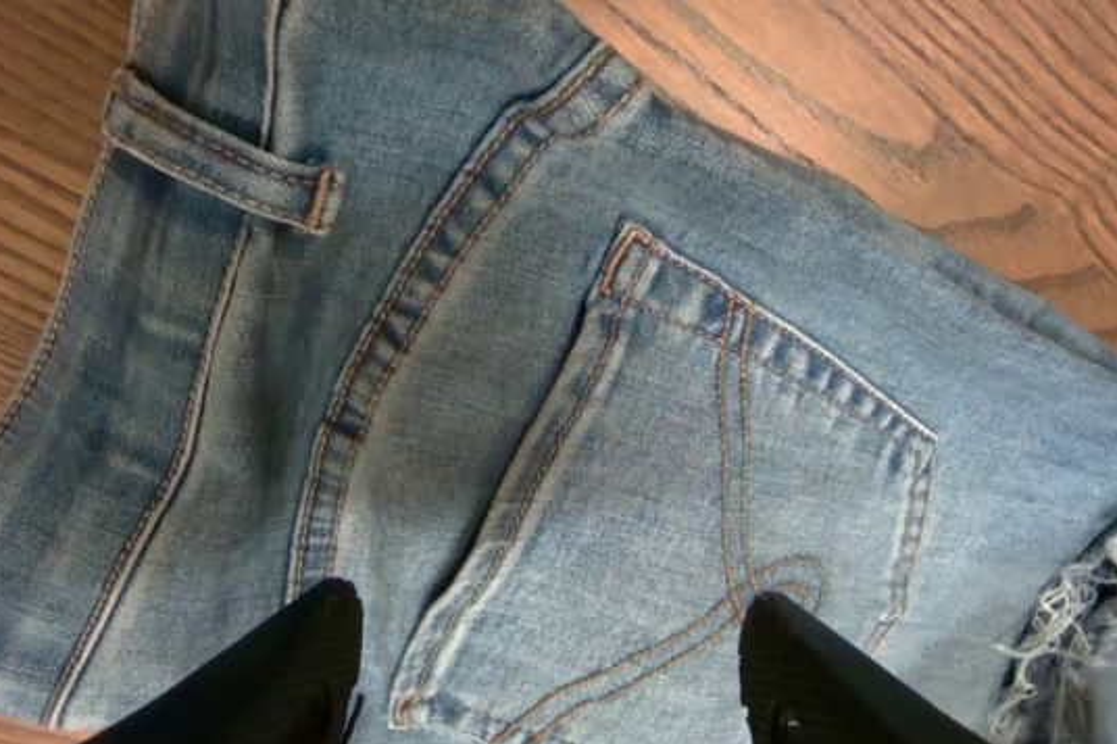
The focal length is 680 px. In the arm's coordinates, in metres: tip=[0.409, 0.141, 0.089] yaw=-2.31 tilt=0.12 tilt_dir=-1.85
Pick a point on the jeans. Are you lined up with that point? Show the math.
Jeans: at (497, 353)
Spot straight below the gripper: (525, 443)
Gap right in the picture ≈ -0.005 m
Gap up in the picture ≈ 0.019 m
Picture right, in the arm's axes = (cos(yaw), sin(yaw)) = (cos(-2.31), sin(-2.31)) = (-0.674, -0.739)
Picture up, in the arm's axes = (-sin(yaw), cos(yaw)) = (0.739, -0.674)
Move = gap right * picture right + gap up * picture up = -0.005 * (-0.674, -0.739) + 0.019 * (0.739, -0.674) = (0.017, -0.009) m
New position = tip + move = (0.409, 0.141) + (0.017, -0.009) = (0.426, 0.132) m
Distance to move = sqrt(0.017^2 + (-0.009)^2) = 0.019 m
Lined up (within 0.02 m)? 0.019 < 0.02, so yes
